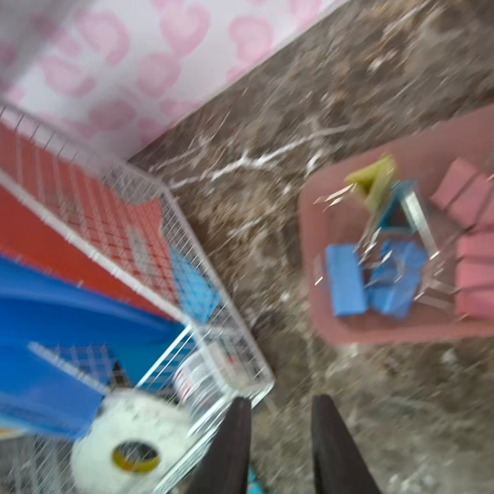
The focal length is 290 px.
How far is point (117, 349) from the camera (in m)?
0.286
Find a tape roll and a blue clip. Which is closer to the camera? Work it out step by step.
Tape roll: pixel (136, 441), depth ≈ 27.1 cm
Blue clip: pixel (348, 299), depth ≈ 22.2 cm
Compare the depths: 22.2 < 27.1
Closer to the camera: blue clip
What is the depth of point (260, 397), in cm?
26.9
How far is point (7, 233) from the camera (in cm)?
20.0
